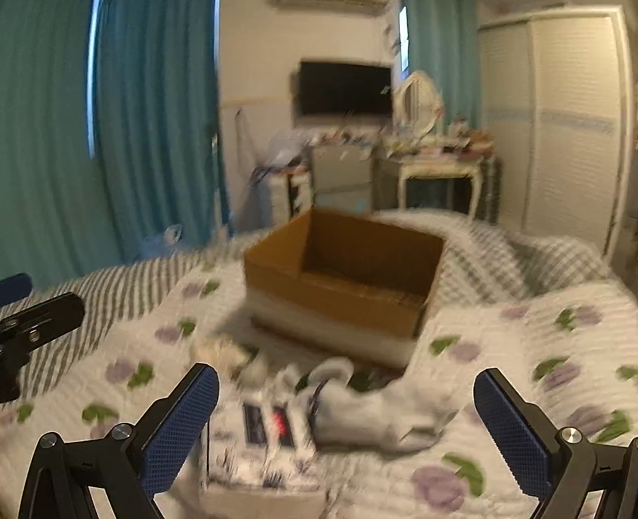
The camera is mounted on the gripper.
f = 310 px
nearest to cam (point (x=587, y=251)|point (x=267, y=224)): point (x=587, y=251)
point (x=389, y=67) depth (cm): 200
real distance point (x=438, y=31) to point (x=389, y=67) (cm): 67
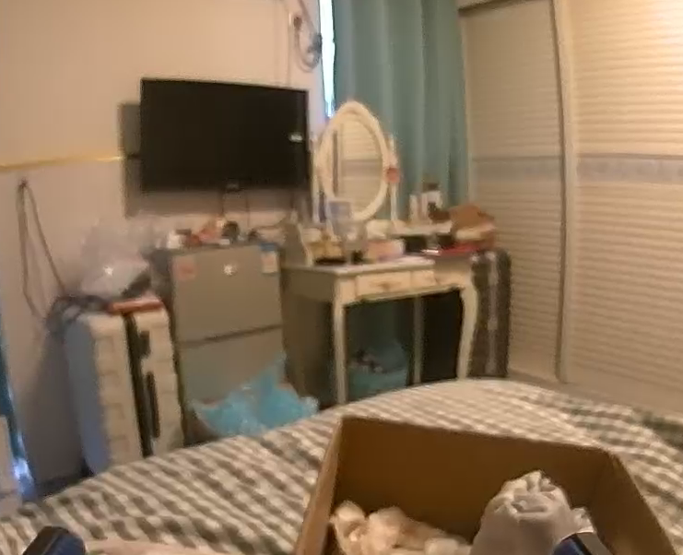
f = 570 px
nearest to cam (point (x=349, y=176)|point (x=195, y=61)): point (x=195, y=61)
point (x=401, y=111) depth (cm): 266
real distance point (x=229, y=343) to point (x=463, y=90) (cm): 191
